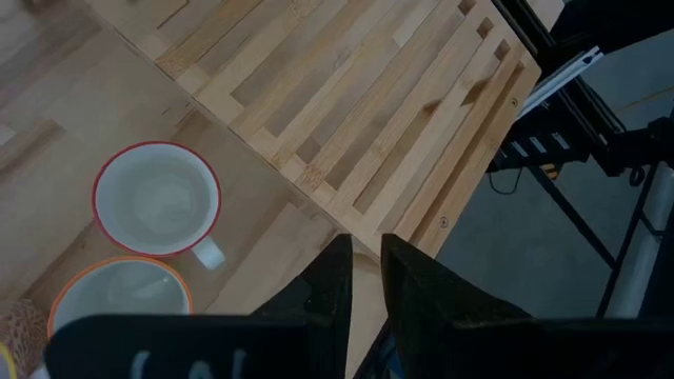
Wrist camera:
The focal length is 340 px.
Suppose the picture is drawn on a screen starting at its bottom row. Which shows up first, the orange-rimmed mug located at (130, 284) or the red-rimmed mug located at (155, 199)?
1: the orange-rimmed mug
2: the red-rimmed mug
1
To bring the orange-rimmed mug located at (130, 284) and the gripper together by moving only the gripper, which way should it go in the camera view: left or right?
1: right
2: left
2
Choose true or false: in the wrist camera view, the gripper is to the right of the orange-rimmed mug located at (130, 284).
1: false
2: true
2
